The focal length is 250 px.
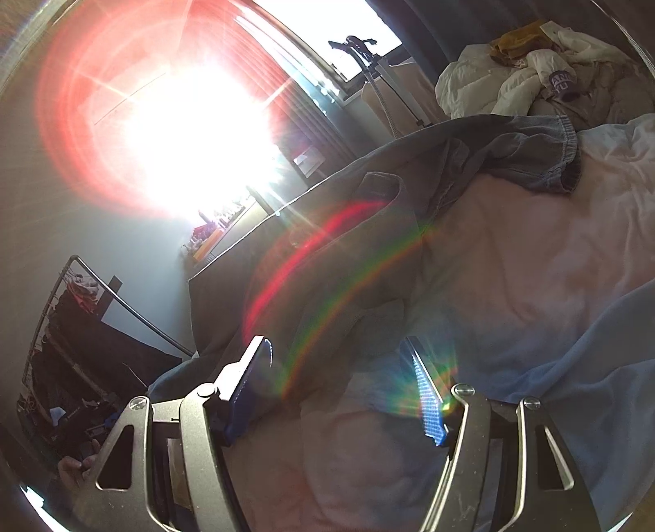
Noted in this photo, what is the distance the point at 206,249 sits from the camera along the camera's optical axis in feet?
4.16

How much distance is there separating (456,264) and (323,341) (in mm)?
160

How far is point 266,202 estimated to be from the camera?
1.23 metres

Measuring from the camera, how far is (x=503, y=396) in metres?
0.13

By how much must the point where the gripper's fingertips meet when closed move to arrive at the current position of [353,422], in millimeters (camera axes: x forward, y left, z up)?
(64, -18, -93)

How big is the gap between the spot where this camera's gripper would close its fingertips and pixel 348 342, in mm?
139

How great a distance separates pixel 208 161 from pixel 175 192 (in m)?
0.33

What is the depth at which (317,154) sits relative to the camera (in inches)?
65.52

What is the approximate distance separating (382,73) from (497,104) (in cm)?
62.0

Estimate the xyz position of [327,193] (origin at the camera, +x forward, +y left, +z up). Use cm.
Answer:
(26.3, 0.5, 8.9)

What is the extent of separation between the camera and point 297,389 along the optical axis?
266mm

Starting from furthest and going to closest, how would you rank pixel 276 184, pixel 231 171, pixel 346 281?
1. pixel 231 171
2. pixel 276 184
3. pixel 346 281

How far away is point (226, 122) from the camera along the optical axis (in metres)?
1.55

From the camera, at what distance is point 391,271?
240 millimetres

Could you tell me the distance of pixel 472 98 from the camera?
572 mm

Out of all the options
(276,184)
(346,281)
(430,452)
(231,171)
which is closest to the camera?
(430,452)

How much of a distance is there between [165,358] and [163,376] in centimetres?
143.4

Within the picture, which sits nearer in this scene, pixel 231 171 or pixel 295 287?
pixel 295 287

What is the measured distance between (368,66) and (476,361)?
126.2cm

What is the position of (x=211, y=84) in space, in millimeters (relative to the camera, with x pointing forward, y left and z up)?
(1381, 953, 1509)

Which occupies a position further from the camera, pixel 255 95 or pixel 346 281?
pixel 255 95

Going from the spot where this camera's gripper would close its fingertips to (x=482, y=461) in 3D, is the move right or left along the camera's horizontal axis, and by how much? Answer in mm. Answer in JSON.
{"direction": "right", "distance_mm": 38}

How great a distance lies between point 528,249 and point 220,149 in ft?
6.35

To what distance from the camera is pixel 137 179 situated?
123.4 cm

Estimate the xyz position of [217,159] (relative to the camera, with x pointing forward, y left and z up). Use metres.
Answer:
(1.559, 0.839, 0.848)

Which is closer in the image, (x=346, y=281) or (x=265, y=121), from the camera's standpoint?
(x=346, y=281)

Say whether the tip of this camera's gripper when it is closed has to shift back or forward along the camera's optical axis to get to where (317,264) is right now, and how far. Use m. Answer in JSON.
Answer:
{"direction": "forward", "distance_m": 0.105}
